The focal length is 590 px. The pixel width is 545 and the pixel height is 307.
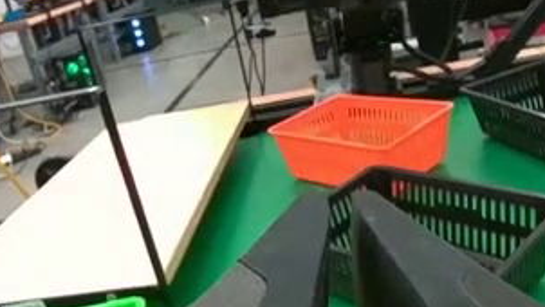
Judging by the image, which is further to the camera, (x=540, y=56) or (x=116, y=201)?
(x=540, y=56)

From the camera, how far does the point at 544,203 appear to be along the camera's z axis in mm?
359

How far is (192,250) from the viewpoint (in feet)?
1.710

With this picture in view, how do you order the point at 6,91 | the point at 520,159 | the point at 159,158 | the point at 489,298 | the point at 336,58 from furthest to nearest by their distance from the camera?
1. the point at 6,91
2. the point at 336,58
3. the point at 159,158
4. the point at 520,159
5. the point at 489,298

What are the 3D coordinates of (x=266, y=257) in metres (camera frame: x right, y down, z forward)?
(-0.001, 0.014, 0.078)

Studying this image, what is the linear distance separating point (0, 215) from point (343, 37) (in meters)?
2.880

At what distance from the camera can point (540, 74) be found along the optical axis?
62.7cm

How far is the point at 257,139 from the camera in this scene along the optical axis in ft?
2.448

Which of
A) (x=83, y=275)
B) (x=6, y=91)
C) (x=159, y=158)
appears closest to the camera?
(x=83, y=275)

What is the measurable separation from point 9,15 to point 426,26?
454.2 cm

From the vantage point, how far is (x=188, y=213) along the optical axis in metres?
0.482

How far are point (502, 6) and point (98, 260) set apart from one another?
95.9 centimetres

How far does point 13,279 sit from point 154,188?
148mm

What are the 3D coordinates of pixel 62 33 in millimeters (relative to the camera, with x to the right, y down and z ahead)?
(-1922, -1102, 5324)

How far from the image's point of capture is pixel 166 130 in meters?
0.710

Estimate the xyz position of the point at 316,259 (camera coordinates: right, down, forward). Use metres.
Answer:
(0.006, 0.014, 0.077)

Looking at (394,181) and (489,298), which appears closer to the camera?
(489,298)

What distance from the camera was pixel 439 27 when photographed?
3.698 feet

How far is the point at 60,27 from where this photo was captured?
5.324m

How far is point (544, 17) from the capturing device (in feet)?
2.317

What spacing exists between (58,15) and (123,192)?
4758mm

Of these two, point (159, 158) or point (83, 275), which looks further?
point (159, 158)

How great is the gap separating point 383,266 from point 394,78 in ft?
2.327
